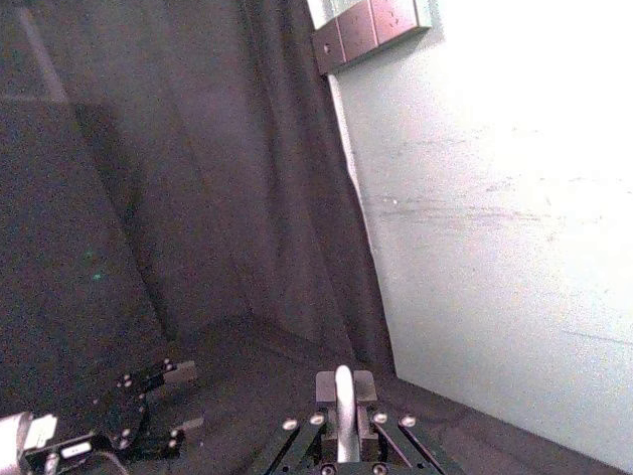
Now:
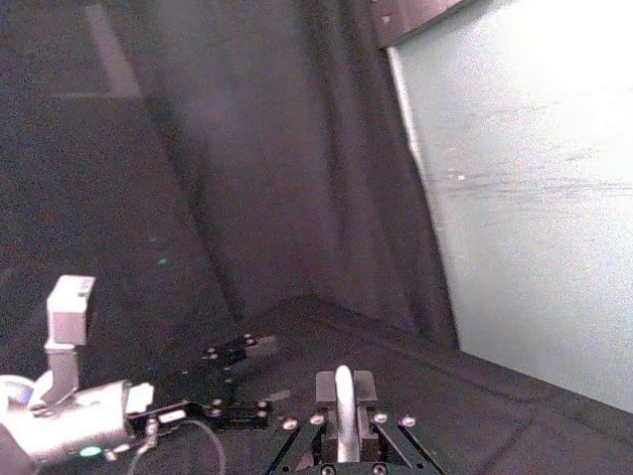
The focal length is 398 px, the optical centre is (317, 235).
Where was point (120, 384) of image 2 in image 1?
[17, 418]
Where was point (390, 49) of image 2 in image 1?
[330, 76]
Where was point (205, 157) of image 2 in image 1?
[139, 171]
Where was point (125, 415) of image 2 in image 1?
[21, 451]
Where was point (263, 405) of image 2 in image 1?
[174, 434]
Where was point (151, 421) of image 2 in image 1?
[51, 456]
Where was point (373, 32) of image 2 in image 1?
[314, 59]
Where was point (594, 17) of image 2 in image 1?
[508, 64]
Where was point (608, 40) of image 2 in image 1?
[519, 86]
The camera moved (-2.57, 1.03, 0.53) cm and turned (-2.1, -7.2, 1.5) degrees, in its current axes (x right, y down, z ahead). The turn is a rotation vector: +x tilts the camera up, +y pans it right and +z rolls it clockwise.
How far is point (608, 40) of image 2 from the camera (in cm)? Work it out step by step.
Same point in image 1: (519, 86)
Lens distortion: small
With the camera's turn undone = (519, 86) rotated by (2.1, 7.2, -1.5) degrees = (586, 50)
Parallax in x = 586 - 608 = -22 px
Pixels from centre = 586 - 317 = 269 px
Depth = (focal length × move right - pixels from centre × move ahead) / parallax = (398 × (-2.57) - 269 × 0.53) / (-22) = (-1022.86 - 142.57) / (-22) = -1165.43 / (-22) = 53.0 cm
